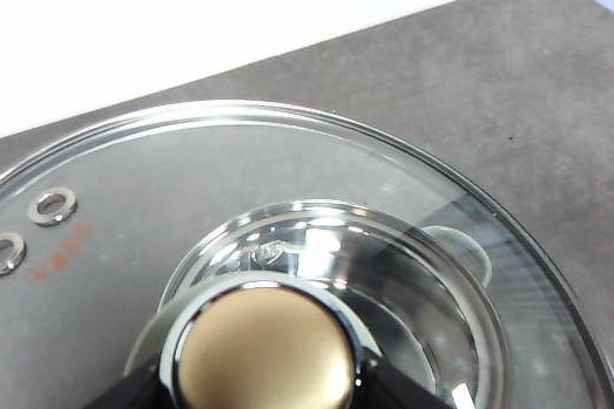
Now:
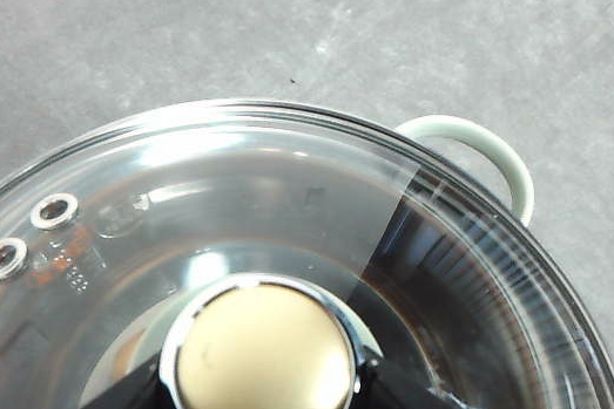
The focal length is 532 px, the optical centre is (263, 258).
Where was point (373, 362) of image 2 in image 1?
on the gripper
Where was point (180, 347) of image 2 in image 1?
moved
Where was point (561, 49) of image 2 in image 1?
[555, 206]
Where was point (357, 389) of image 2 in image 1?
moved
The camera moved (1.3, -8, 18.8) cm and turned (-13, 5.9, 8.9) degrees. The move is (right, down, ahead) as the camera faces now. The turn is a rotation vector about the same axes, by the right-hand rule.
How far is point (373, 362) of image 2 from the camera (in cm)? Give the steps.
In image 1: it moves with the camera, so can't triangulate
Depth: about 11.8 cm
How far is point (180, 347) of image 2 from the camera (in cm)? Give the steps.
In image 1: it moved, so can't triangulate
Depth: about 11.2 cm
